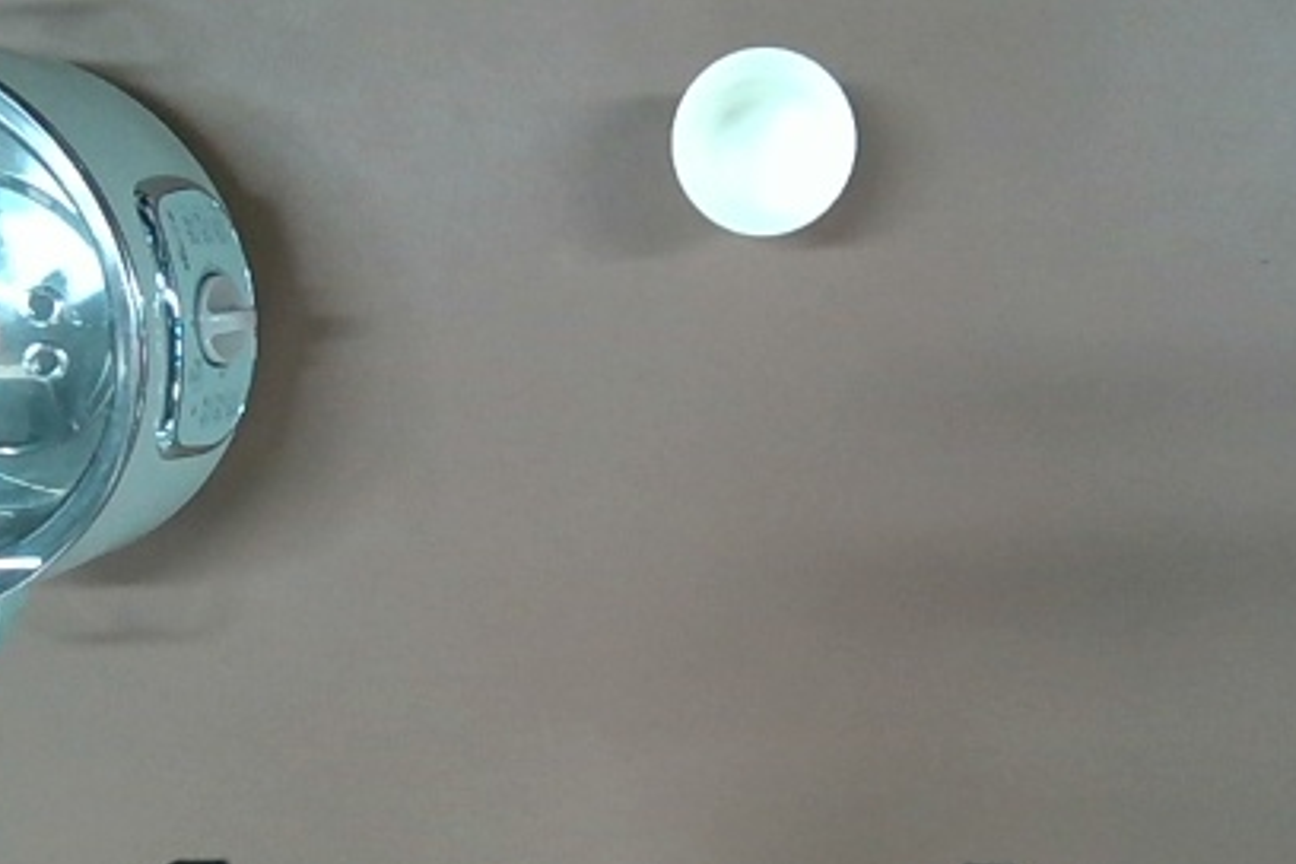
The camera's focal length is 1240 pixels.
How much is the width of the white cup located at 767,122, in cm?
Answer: 7.8
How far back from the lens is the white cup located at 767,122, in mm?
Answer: 531
